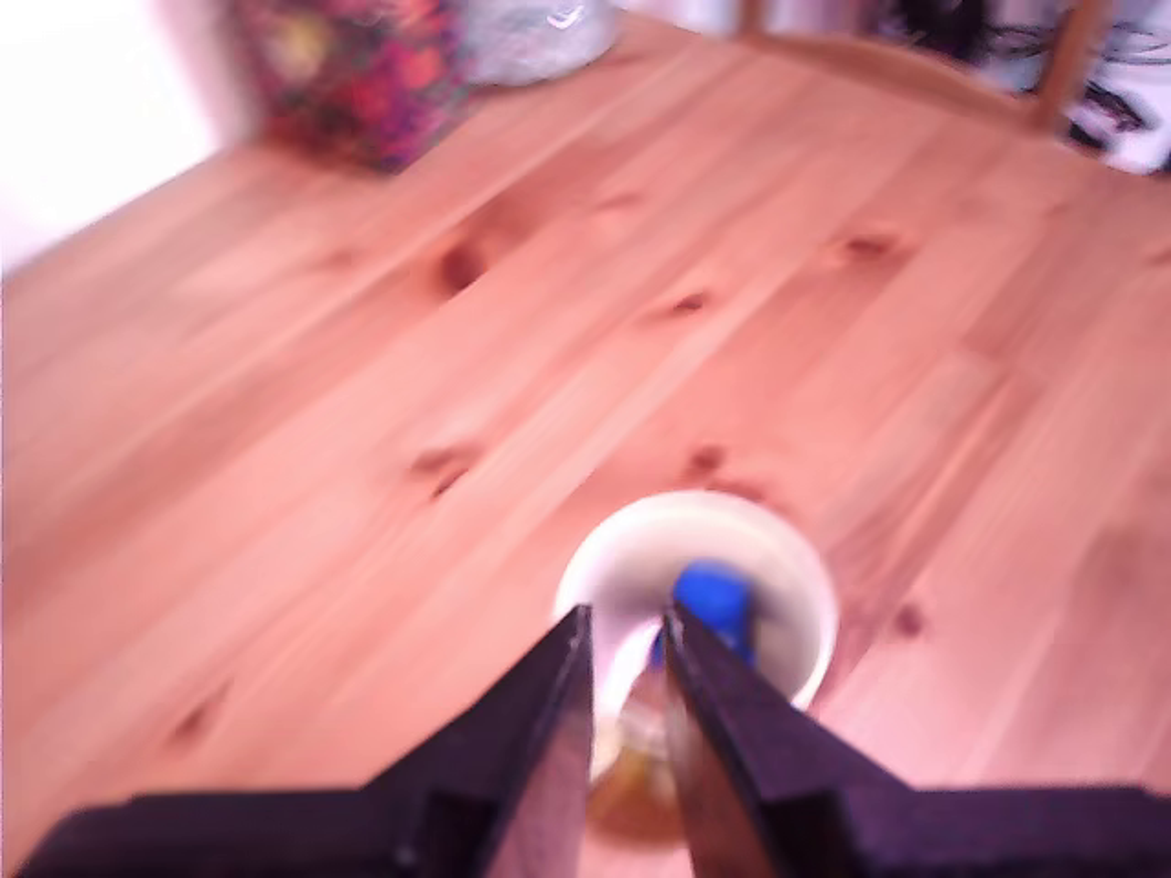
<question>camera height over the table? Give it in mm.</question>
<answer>It's 308 mm up.</answer>
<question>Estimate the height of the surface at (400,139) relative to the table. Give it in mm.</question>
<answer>Its height is 20 mm.</answer>
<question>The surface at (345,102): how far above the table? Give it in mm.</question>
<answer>It's 40 mm up.</answer>
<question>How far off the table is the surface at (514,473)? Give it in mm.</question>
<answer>It's 0 mm up.</answer>
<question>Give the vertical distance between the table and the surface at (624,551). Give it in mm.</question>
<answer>Its height is 66 mm.</answer>
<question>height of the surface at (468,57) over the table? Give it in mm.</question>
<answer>It's 33 mm up.</answer>
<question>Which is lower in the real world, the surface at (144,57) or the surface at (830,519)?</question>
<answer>The surface at (830,519) is lower.</answer>
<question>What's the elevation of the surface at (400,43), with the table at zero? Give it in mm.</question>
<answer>Its height is 75 mm.</answer>
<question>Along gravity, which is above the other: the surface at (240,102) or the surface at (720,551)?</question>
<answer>The surface at (720,551) is higher.</answer>
